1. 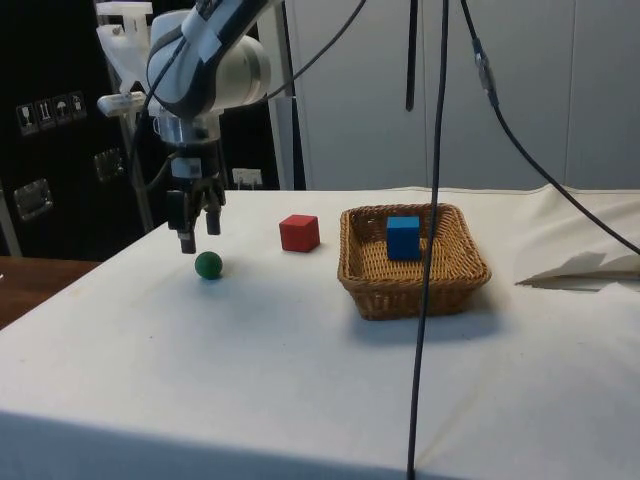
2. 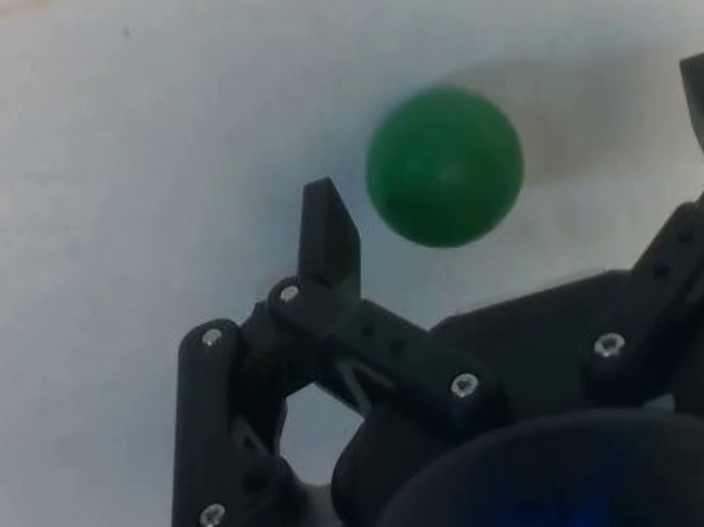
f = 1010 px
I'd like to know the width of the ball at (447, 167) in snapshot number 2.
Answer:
Around 4.2 cm across.
